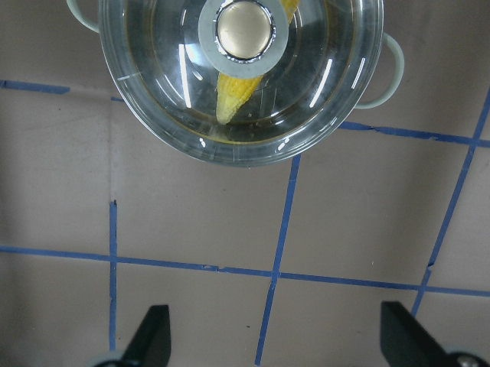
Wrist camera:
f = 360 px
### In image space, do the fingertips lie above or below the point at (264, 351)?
Above.

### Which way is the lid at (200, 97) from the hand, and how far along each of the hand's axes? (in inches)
2.6 inches left / 5.1 inches up / 10.7 inches forward.

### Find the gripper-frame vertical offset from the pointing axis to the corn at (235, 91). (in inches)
5.1 inches up.

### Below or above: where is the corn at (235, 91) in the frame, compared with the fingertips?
Above.

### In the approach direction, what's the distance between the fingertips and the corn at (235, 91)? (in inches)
8.7 inches.

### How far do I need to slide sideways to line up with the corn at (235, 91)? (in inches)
0.9 inches left.

